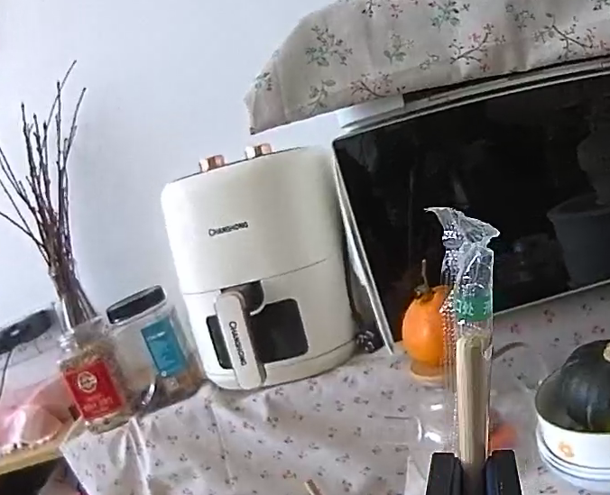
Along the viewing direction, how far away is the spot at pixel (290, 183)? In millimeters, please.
About 703 millimeters
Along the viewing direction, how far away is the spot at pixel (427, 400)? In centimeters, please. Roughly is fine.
About 51 centimeters
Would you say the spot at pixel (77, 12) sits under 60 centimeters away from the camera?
No
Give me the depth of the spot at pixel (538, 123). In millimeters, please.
About 560 millimeters
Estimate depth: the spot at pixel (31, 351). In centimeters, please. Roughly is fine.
About 106 centimeters
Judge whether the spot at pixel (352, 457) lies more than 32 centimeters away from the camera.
Yes
